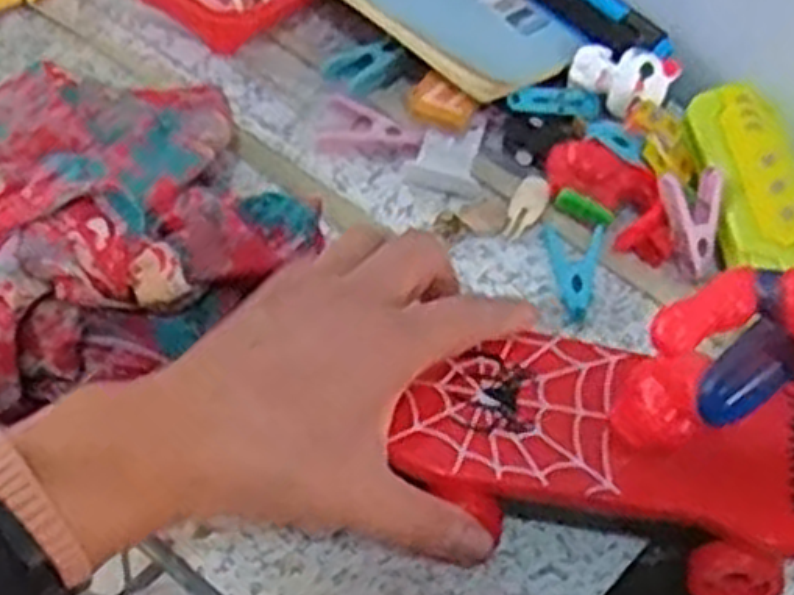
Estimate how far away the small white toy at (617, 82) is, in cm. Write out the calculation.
Endpoints: (566, 76), (680, 76)
True size ≈ 6.0 cm
Size in the image = 680 - 566 = 114 px
Focal length ≈ 1130 px
Depth = focal length * true size / size in the image = 1130 * 6.0 / 114 = 59.5 cm
